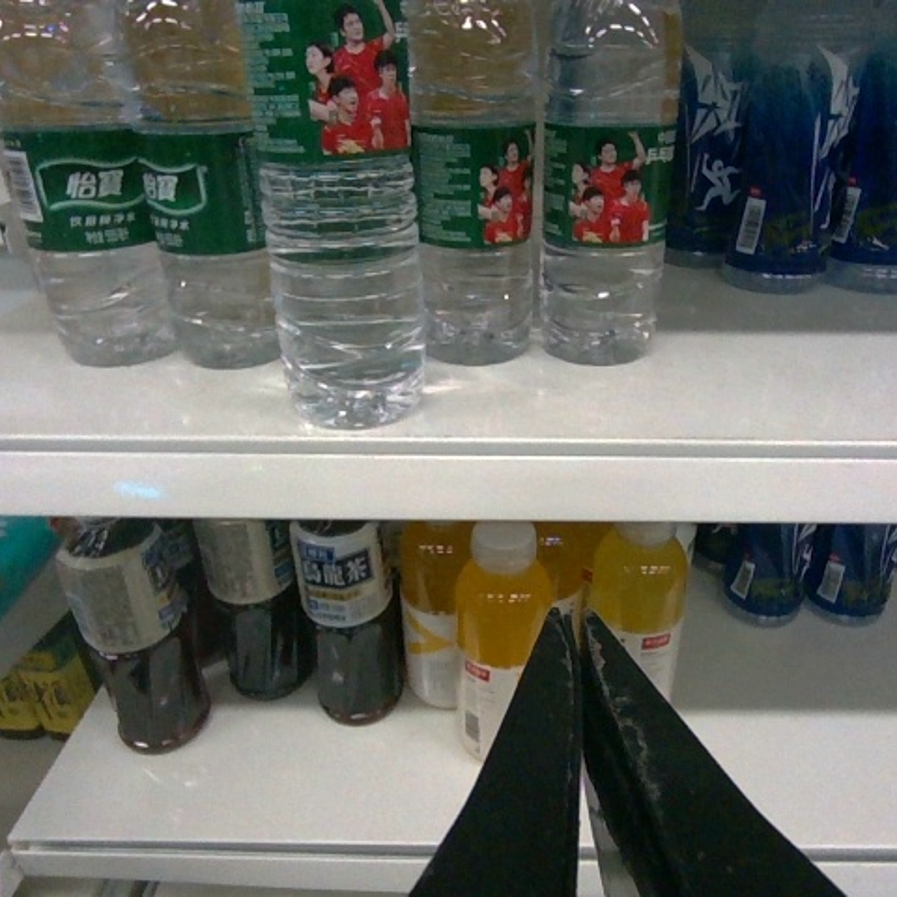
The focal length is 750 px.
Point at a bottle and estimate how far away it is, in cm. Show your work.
Location: (58, 75)
Edge pixels: (10, 190), (137, 166)
Span in pixels = sqrt((137 - 10)^2 + (190 - 166)^2) = 129 px
Real span: about 5.8 cm
Depth = focal length * real span / span in pixels = 750 * 5.8 / 129 = 33.7 cm
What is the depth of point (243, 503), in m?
0.327
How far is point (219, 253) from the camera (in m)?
0.357
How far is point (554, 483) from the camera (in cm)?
32.3
